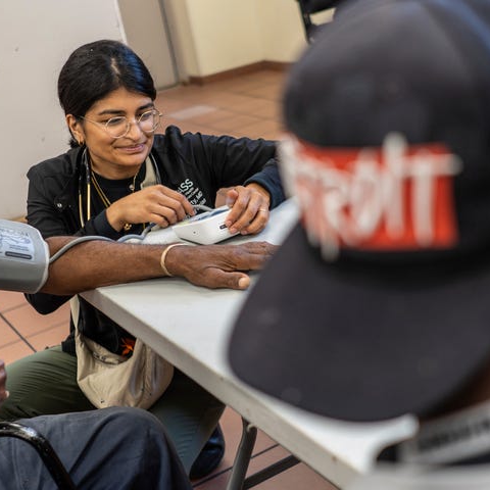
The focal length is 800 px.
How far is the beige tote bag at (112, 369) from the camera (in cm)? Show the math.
Endpoints: (70, 304), (173, 376)
True size ≈ 24.6 cm
Apparent size = √((173 - 70)² + (376 - 304)²) = 126 px
Depth = focal length × true size / apparent size = 800 × 24.6 / 126 = 156.2 cm
